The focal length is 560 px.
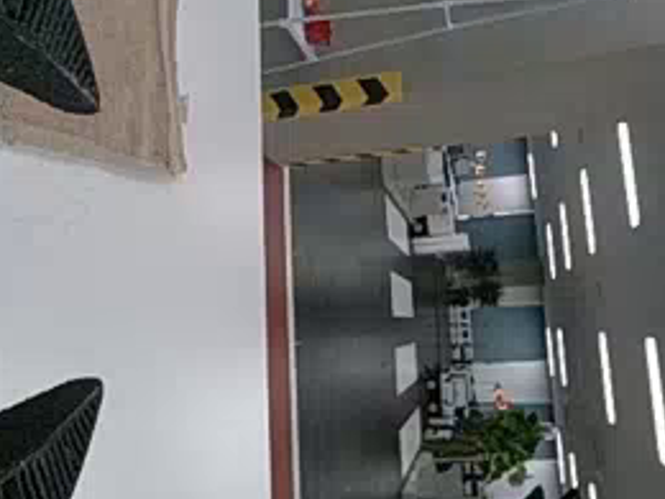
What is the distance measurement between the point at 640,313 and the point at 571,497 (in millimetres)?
2105

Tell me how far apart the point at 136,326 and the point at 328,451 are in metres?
3.540

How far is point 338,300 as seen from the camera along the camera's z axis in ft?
13.958

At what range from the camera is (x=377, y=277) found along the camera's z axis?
5932 mm

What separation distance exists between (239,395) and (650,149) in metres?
5.839

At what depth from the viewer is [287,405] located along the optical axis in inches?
118.29

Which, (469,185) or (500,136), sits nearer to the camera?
(500,136)

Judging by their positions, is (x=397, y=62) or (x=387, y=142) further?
(x=387, y=142)

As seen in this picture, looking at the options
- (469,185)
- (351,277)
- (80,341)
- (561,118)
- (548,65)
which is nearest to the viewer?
(80,341)

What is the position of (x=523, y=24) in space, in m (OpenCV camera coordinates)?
(0.710, -0.842, 2.075)

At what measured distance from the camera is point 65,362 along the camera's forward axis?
0.316 meters

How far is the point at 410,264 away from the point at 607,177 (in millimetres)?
2921

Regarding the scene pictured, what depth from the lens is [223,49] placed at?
560 mm

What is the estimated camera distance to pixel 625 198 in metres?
6.367

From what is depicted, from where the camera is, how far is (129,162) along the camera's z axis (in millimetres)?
383

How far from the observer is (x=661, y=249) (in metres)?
5.246

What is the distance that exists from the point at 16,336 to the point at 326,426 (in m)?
3.585

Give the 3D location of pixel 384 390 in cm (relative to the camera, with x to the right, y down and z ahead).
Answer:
(54.0, 146.6, 582.5)

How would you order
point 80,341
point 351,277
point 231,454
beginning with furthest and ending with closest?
point 351,277
point 231,454
point 80,341

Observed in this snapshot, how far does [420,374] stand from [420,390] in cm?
28.1

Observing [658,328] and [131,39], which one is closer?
[131,39]

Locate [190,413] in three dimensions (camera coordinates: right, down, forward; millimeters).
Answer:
(-115, 132, 446)

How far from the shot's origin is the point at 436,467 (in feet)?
28.110
